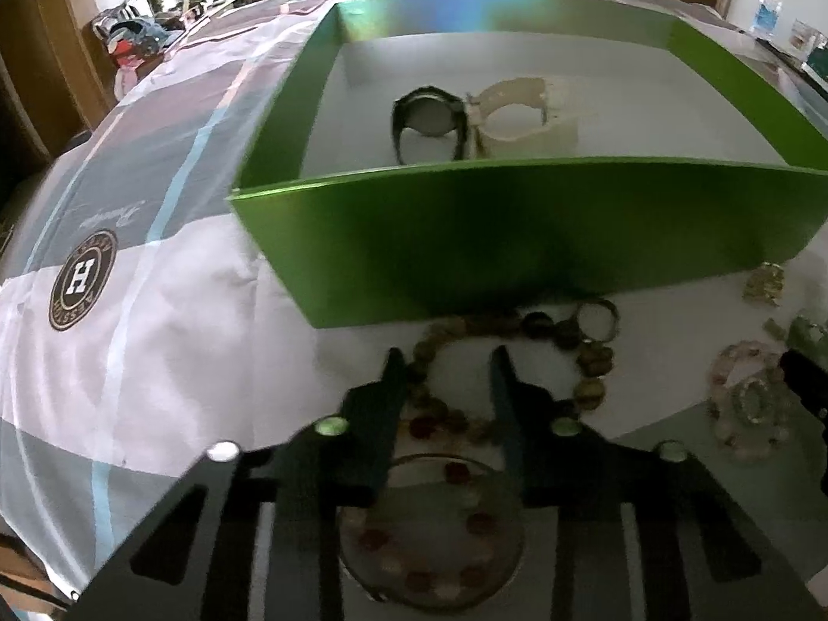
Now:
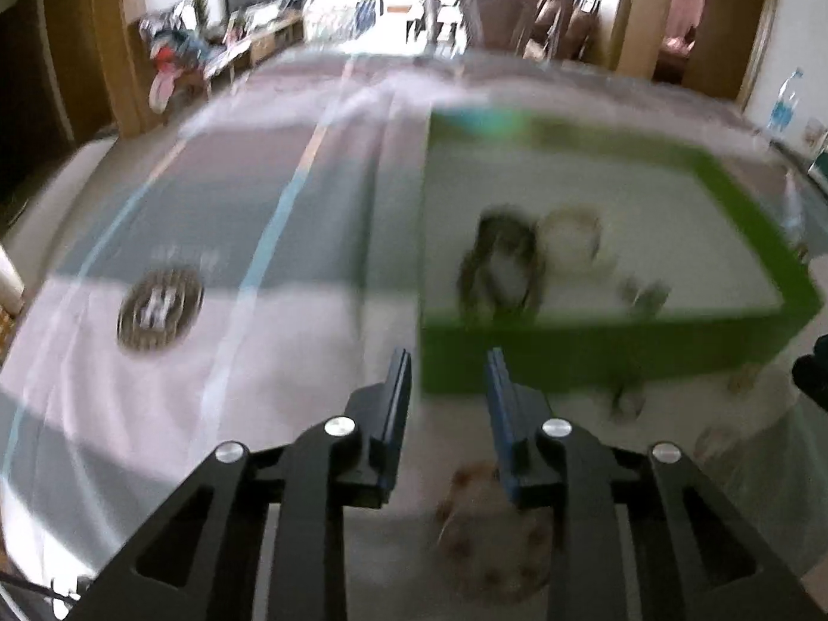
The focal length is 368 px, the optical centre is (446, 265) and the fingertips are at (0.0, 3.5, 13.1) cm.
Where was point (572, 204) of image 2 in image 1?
[514, 79]
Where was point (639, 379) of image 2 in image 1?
[616, 288]
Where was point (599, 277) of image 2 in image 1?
[556, 151]
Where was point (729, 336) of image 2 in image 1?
[734, 208]
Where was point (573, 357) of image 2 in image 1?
[514, 239]
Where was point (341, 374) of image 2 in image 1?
[230, 304]
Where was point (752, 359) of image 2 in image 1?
[770, 259]
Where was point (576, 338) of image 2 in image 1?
[511, 193]
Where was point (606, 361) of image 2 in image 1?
[563, 254]
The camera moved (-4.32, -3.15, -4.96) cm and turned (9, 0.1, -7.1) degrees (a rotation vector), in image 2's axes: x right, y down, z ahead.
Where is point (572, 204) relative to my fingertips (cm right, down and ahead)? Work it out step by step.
Same point in image 1: (514, 79)
Lens distortion: too large to triangulate
Depth ~ 30.8 cm
Right of the camera ~ 11.1 cm
Down from the camera ~ -5.4 cm
From the fingertips = (right, down, depth) - fingertips = (11.1, -5.4, 30.8) - (0.0, 3.5, 13.1) = (11.1, -8.9, 17.7) cm
Would closing now pinch that exact spot? no
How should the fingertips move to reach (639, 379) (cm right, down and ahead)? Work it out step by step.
Same point in image 1: (616, 288)
Lens distortion: too large to triangulate
Depth ~ 18.5 cm
Right of the camera ~ 11.3 cm
Down from the camera ~ 6.7 cm
From the fingertips = (right, down, depth) - fingertips = (11.3, 6.7, 18.5) - (0.0, 3.5, 13.1) = (11.3, 3.2, 5.4) cm
Would closing now pinch that exact spot? no
